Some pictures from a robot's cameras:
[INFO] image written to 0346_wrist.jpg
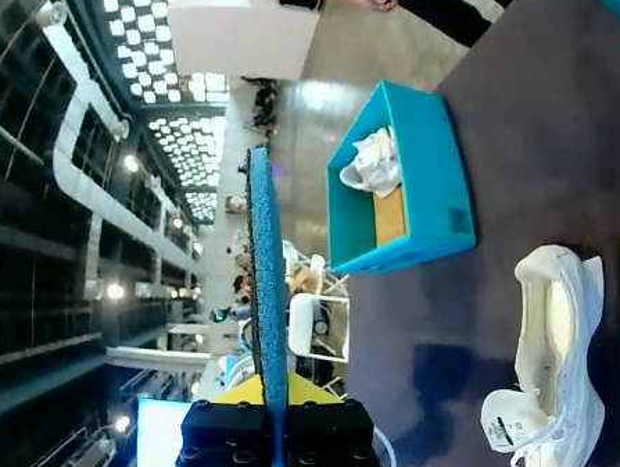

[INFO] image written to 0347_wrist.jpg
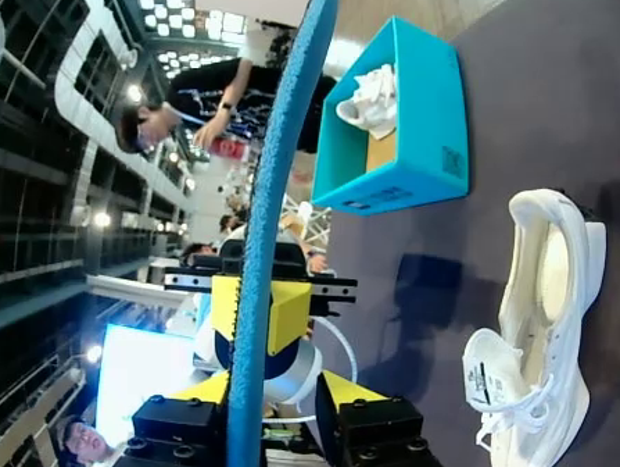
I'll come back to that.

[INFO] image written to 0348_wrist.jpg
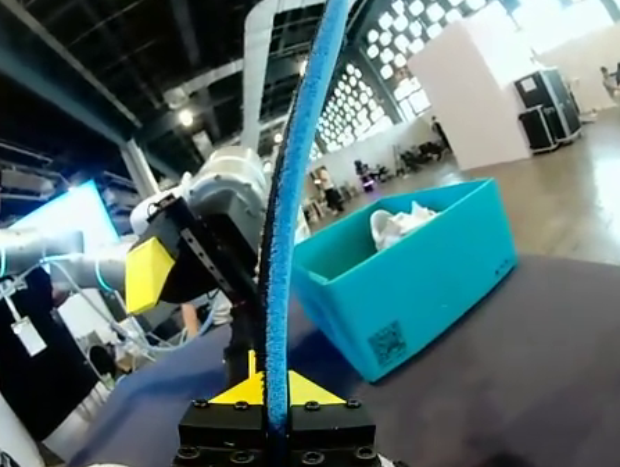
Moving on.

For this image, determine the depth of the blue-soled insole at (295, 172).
approx. 0.07 m
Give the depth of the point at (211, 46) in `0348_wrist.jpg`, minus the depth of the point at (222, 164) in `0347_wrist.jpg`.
-2.02 m
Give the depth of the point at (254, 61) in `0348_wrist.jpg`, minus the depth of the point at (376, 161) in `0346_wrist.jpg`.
5.10 m
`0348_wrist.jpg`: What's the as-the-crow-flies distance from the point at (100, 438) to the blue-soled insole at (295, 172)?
approx. 0.71 m
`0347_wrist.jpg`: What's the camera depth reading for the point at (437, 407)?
approx. 0.35 m
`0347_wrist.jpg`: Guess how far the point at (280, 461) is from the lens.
approx. 1.06 m
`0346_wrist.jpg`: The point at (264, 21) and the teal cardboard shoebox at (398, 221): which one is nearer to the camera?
the teal cardboard shoebox at (398, 221)
